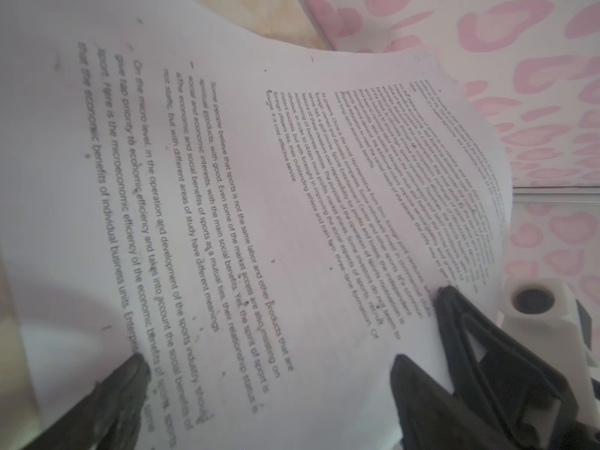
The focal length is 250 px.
lens-to-surface at (x=127, y=70) distance: 9.6 centimeters.
distant one of the surface at (x=36, y=247), the surface at (x=268, y=310): The surface at (x=268, y=310).
the surface at (x=57, y=402) camera depth: 7.2 centimeters.
measured distance the surface at (x=127, y=70) to the surface at (x=57, y=402): 11.7 centimeters.
the surface at (x=207, y=261) distance from viewpoint: 11.1 centimeters.
the surface at (x=528, y=255) observed depth: 69.0 centimeters.
the surface at (x=25, y=67) depth (from camera): 7.0 centimeters.
